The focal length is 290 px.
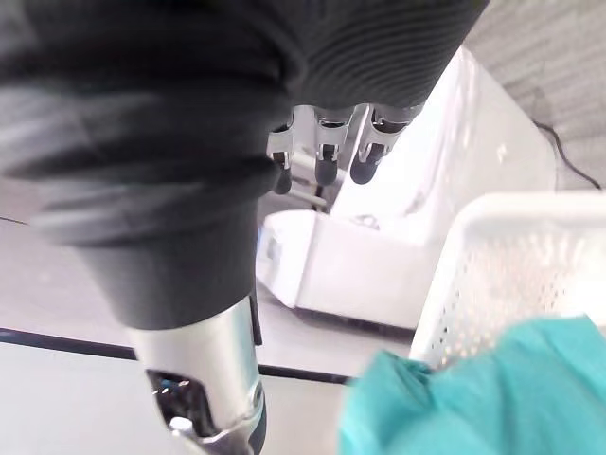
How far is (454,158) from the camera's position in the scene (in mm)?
626

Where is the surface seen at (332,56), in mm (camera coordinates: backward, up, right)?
(-72, 46, 9)

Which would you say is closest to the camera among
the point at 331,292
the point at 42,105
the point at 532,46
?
the point at 42,105

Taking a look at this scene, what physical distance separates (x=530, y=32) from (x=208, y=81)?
4.843 ft

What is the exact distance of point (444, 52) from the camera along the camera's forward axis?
0.259ft

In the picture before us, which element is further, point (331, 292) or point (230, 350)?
point (331, 292)

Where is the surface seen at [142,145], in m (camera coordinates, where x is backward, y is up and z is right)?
(-0.050, 0.016, -0.027)

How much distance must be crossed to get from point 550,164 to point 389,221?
1.571 ft

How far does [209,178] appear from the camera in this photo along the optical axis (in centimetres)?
5.6

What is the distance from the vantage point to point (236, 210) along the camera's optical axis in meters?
0.062

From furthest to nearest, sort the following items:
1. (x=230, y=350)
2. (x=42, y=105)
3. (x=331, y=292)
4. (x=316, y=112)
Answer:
(x=331, y=292)
(x=316, y=112)
(x=230, y=350)
(x=42, y=105)

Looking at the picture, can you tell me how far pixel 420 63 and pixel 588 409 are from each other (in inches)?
8.32

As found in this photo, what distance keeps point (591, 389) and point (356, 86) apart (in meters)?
0.214

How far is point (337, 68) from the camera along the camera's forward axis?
0.077 m

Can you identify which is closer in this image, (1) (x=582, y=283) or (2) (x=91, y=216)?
(2) (x=91, y=216)

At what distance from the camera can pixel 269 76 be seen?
2.34 inches

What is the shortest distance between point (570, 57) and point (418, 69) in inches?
46.67

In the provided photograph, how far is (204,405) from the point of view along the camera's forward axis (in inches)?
3.14

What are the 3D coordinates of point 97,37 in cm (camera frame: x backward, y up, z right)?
(-4.3, 3.0, -3.0)

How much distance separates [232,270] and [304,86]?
5.5 cm

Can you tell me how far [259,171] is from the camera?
0.210ft

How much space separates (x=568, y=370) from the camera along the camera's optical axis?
0.177 m

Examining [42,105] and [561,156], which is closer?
[42,105]
